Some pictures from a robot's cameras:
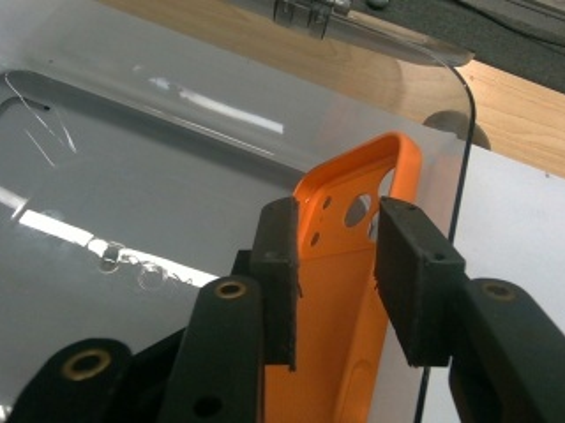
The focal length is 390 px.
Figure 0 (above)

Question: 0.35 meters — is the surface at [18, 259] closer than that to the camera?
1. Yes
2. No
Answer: 1

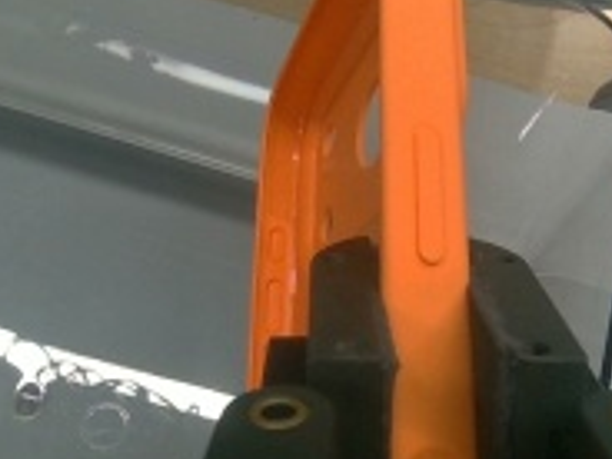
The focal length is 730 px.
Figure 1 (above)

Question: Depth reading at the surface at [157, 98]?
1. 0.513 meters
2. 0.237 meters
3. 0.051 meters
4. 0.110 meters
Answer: 2

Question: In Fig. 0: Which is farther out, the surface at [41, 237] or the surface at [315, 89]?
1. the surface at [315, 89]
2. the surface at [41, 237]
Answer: 1

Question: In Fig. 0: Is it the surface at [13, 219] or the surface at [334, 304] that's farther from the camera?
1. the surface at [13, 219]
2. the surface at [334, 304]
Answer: 1

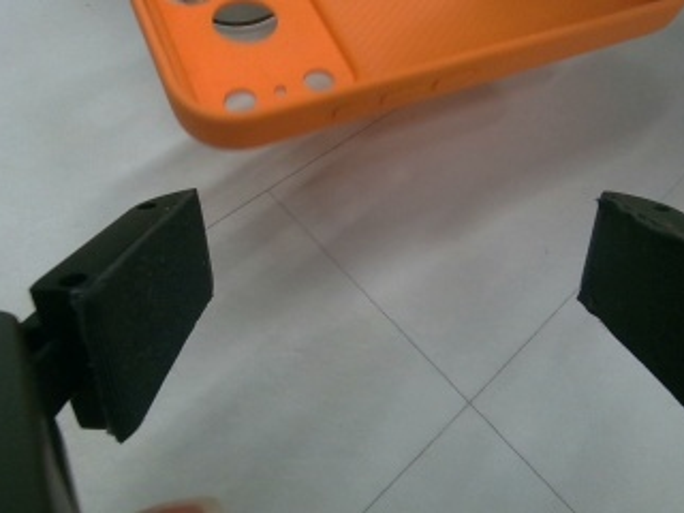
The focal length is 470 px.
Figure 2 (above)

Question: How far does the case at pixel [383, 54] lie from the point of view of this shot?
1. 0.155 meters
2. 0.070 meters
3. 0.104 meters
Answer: 1

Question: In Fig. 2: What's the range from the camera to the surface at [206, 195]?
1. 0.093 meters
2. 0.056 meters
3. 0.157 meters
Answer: 3

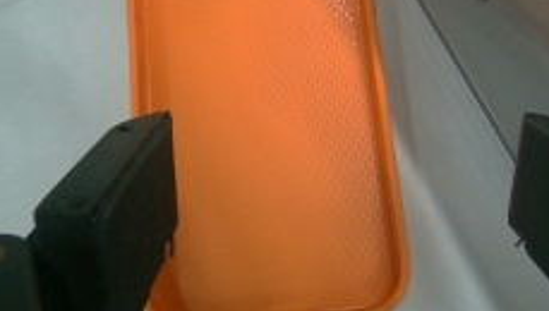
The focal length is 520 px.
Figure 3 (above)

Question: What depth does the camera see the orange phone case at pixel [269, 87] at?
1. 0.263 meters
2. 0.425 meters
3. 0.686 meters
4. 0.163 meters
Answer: 4

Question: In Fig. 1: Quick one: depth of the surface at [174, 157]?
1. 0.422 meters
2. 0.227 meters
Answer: 2

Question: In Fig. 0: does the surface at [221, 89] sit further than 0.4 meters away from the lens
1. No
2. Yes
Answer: 1

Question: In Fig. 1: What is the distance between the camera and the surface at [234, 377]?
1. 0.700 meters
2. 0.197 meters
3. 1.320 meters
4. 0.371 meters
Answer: 2

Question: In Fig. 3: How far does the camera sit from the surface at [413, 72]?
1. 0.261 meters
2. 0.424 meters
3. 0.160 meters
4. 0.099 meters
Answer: 3

